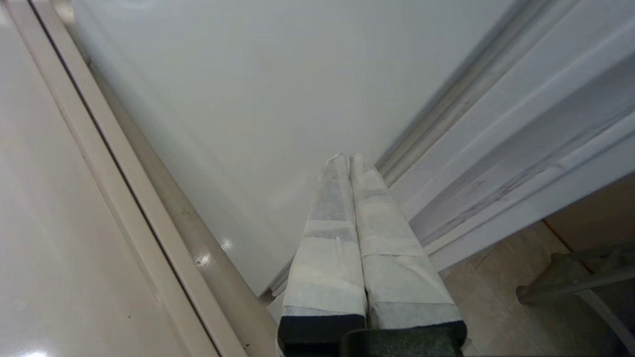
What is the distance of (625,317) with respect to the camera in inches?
44.31

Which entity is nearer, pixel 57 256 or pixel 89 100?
pixel 57 256

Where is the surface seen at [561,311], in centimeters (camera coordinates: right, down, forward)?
(93.4, 50.9, 127.3)

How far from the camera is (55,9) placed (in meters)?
0.38

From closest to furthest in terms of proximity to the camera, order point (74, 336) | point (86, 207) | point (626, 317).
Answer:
point (74, 336), point (86, 207), point (626, 317)

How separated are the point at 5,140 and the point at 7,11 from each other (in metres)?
0.17

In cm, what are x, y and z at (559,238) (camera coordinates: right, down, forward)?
(99.4, 24.7, 137.2)

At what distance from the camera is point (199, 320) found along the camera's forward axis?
0.889ft

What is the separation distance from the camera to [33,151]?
307 mm

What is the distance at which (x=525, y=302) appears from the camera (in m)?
1.21

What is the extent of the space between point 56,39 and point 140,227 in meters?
0.23

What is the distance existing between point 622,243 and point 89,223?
5.031ft

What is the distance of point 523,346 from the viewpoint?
113.9cm

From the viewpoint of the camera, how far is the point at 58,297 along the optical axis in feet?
0.83

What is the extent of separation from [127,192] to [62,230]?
0.06 meters

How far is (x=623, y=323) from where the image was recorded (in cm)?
111.0

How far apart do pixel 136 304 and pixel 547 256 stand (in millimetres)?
1581

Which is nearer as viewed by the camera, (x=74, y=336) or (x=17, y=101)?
(x=74, y=336)

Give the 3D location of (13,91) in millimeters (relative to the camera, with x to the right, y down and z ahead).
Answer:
(-296, -85, 332)

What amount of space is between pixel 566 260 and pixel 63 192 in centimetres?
154.6

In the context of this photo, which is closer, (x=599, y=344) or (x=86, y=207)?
(x=86, y=207)

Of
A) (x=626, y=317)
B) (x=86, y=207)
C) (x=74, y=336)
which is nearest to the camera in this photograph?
(x=74, y=336)

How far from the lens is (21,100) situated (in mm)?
330
